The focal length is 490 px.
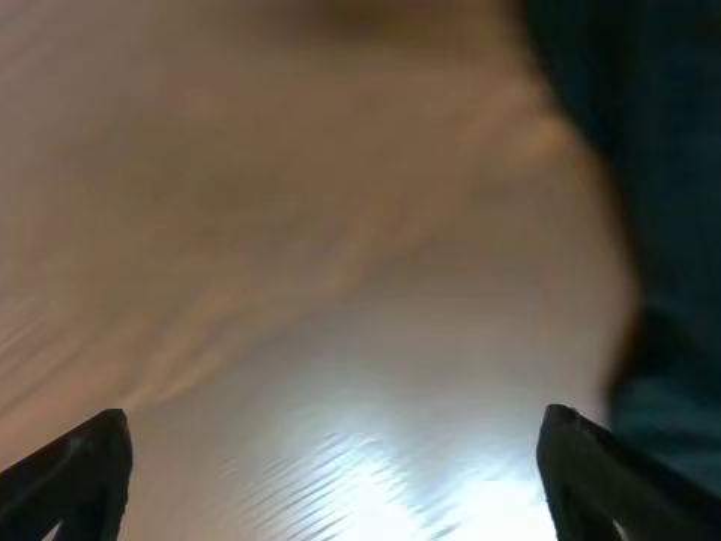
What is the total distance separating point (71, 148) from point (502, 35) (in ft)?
0.796

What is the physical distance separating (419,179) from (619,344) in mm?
130

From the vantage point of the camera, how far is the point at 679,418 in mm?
252

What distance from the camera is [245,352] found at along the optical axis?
0.894 feet

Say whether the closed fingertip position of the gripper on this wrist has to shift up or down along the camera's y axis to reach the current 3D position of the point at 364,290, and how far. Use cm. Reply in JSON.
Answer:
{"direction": "up", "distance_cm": 2.4}

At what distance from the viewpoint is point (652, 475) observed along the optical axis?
2.71 inches

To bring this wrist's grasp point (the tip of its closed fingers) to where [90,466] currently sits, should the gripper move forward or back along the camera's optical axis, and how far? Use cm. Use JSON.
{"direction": "back", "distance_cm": 1.7}

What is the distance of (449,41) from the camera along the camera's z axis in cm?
24.5

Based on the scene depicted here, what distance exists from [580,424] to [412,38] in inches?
8.49

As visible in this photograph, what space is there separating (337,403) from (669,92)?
22.6 centimetres

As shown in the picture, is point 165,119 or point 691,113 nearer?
point 691,113

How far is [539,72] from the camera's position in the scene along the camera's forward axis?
0.242m

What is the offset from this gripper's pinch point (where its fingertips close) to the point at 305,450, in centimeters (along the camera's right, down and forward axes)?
(-2.5, 6.7, 18.0)

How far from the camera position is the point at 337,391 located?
10.61 inches

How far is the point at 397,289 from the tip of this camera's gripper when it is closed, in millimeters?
169

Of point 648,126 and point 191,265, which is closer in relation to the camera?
point 648,126

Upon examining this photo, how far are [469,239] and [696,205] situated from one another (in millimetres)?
106

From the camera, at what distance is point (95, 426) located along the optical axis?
8.1cm

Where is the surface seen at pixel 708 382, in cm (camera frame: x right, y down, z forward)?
(17.1, 5.5, 24.9)

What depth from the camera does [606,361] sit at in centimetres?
25.3

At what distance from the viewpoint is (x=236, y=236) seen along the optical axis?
266mm

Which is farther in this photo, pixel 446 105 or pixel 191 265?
pixel 191 265

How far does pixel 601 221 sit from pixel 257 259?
0.177 meters

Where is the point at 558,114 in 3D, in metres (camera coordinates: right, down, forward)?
(0.096, -0.076, 0.243)

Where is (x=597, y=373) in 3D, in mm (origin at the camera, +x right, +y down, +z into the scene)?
(120, 52, 254)
